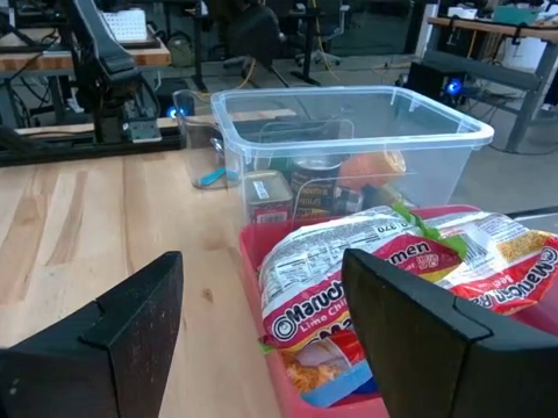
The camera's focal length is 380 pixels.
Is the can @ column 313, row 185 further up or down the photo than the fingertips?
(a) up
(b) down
a
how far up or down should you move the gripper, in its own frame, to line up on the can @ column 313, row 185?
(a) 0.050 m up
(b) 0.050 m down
b
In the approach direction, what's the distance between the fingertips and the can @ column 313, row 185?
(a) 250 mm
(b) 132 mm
a
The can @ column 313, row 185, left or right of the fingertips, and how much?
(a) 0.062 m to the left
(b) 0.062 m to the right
b
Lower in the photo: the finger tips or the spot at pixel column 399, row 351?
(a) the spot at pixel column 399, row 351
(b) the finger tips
a
